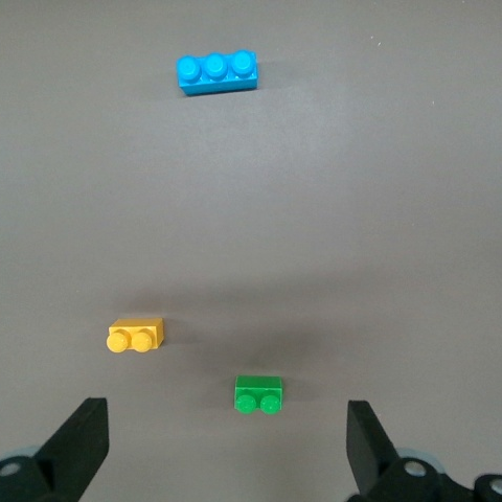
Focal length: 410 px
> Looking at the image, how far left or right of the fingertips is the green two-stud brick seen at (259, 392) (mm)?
16 mm to the right.
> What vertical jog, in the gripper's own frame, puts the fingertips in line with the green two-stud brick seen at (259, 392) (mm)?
151 mm down.
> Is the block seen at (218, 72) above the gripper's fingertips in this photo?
Yes.
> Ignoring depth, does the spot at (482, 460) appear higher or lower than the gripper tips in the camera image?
Lower.
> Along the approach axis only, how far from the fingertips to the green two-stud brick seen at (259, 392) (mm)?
358 mm.
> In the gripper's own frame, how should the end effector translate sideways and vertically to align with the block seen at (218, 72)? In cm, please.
3.4 cm to the left / 24.7 cm up.
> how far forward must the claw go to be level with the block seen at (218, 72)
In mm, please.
328 mm.
